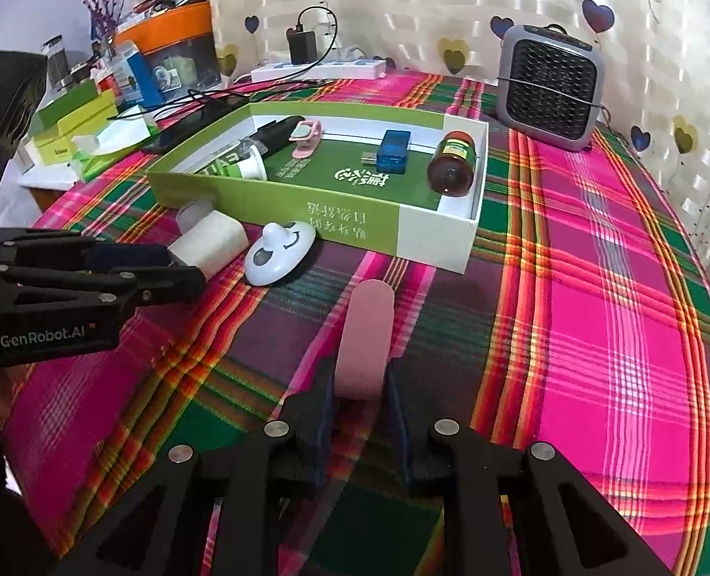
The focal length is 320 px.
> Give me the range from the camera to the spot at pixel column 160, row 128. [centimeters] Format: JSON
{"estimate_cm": 37.4}
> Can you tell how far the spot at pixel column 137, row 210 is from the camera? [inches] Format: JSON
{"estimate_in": 8.9}
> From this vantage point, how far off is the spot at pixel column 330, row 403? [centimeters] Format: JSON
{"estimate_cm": 9.3}
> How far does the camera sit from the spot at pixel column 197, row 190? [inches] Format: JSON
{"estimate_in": 7.4}
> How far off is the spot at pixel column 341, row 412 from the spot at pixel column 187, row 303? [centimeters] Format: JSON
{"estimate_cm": 10.2}
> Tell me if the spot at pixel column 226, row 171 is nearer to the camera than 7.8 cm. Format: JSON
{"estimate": false}
